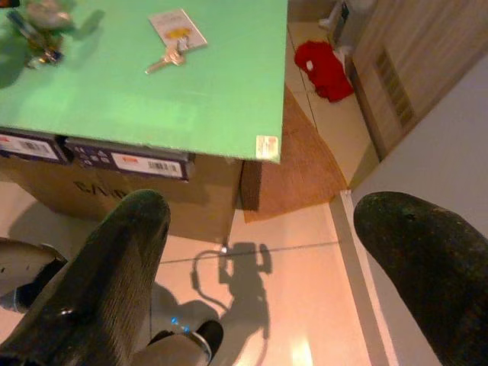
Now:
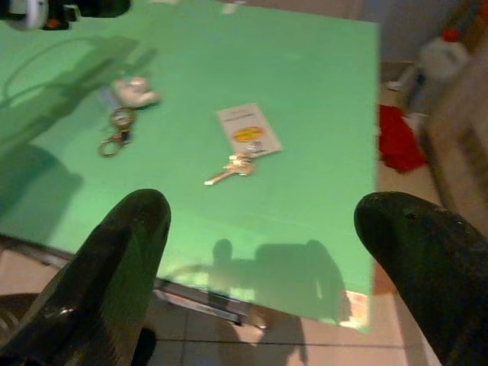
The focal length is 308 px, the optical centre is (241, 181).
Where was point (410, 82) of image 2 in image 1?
[337, 18]
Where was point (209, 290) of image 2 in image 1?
[156, 146]
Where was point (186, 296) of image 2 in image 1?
[137, 153]
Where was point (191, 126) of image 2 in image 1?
[127, 30]
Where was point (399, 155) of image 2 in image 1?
[330, 85]
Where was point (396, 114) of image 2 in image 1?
[326, 49]
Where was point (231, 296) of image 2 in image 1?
[174, 148]
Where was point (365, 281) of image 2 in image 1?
[276, 129]
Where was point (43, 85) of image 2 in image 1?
out of view
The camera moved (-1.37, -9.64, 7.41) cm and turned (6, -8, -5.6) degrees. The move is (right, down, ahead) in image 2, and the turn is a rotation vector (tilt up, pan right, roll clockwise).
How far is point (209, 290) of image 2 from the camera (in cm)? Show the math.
Same point in image 1: (156, 146)
Lens distortion: small
Without the rotation = (156, 146) rotated by (-6, 8, 5.6) degrees = (203, 173)
Shift in y = 173 - 290 = -117 px
Pixels from centre = 173 - 181 = -8 px
Depth = (focal length * move down - pixels from centre * move ahead) / shift = (308 * (-9.64) - (-8) * 7.41) / (-117) = (-2969.12 - (-59.28)) / (-117) = -2909.84 / (-117) = 24.9 cm
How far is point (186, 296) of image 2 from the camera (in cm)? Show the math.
Same point in image 1: (137, 153)
Lens distortion: small
Without the rotation = (137, 153) rotated by (-6, 8, 5.6) degrees = (185, 178)
Shift in y = 178 - 296 = -118 px
Pixels from centre = 178 - 181 = -3 px
Depth = (focal length * move down - pixels from centre * move ahead) / shift = (308 * (-9.64) - (-3) * 7.41) / (-118) = (-2969.12 - (-22.23)) / (-118) = -2946.89 / (-118) = 25.0 cm
